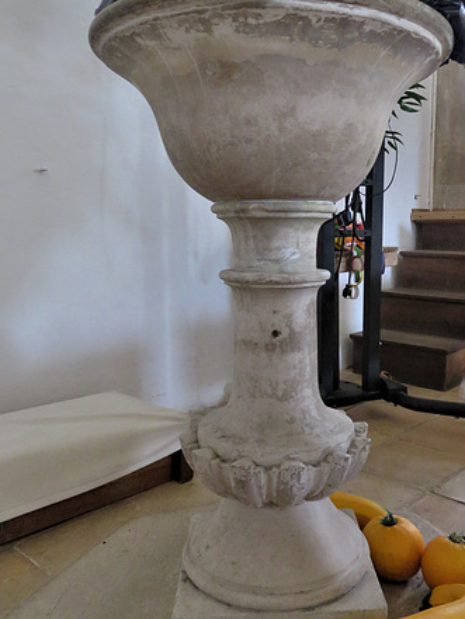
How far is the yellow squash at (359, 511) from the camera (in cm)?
119.0
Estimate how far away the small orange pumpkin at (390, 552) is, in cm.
104.0
